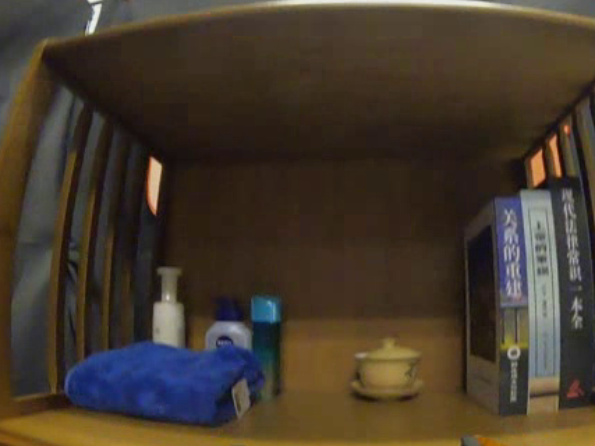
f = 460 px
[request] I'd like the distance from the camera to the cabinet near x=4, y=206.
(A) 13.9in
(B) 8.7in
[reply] A
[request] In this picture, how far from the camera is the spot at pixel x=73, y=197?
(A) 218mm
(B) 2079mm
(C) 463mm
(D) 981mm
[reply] C
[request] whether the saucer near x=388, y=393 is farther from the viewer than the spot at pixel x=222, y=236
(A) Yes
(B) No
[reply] B
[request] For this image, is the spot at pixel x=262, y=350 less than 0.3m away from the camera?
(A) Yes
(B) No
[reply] B
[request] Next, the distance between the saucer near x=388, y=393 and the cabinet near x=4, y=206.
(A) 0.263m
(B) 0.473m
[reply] B
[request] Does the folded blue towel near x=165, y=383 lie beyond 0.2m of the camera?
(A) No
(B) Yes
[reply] B
